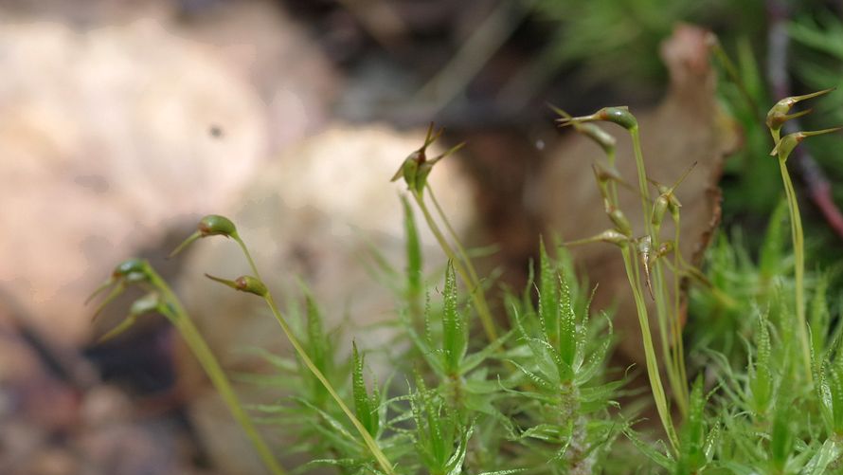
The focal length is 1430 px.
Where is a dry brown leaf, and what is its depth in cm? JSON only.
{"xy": [312, 250], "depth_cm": 13.6}
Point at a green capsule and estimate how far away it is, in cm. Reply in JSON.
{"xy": [784, 110], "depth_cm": 8.7}
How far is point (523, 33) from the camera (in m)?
0.175
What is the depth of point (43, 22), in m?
0.164
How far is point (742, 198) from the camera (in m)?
0.136
